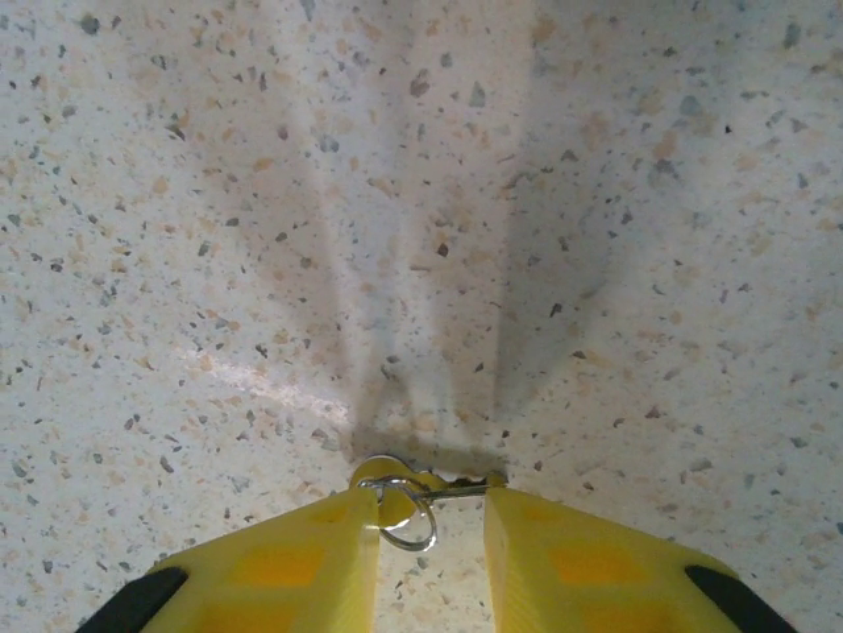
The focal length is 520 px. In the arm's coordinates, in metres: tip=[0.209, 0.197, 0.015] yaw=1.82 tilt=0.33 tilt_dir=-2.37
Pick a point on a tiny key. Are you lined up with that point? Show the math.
Tiny key: pixel (422, 491)
Where the gripper would land: (436, 495)
Error right in the picture ≈ -0.003 m
Error up in the picture ≈ 0.001 m
Picture right, in the arm's axes = (cos(yaw), sin(yaw)) = (cos(1.82), sin(1.82)) = (-0.247, 0.969)
Picture up, in the arm's axes = (-sin(yaw), cos(yaw)) = (-0.969, -0.247)
Move = error right * picture right + error up * picture up = -0.003 * (-0.247, 0.969) + 0.001 * (-0.969, -0.247) = (0.000, -0.003) m
New position = tip + move = (0.209, 0.197) + (0.000, -0.003) = (0.209, 0.194) m
Distance to move = sqrt(0.000^2 + (-0.003)^2) = 0.003 m
Lined up (within 0.02 m)? 0.003 < 0.02, so yes
